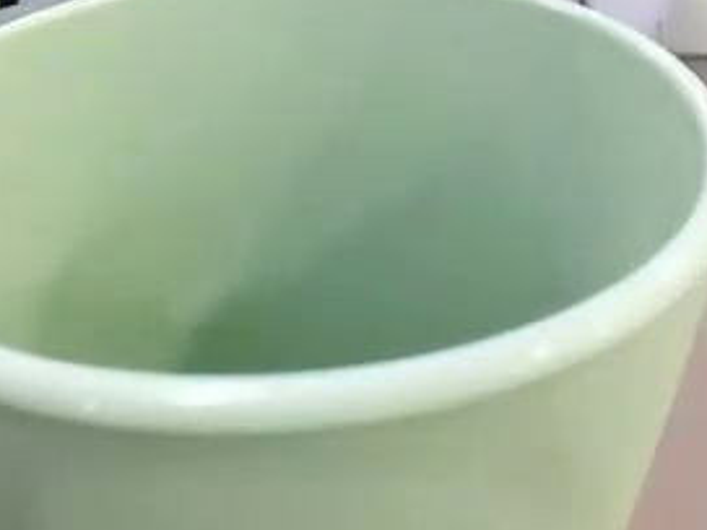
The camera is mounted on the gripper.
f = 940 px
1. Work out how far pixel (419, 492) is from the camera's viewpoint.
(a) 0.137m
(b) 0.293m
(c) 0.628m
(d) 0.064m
(d)
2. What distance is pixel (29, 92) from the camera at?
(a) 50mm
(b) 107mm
(b)
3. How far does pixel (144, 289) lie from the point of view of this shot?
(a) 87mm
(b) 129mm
(b)
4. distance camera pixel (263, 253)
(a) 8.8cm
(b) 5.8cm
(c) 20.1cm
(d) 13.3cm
(d)
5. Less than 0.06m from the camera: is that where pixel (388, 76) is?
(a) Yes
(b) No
(b)
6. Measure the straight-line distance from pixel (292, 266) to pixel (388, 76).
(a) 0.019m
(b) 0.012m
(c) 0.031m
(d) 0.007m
(c)
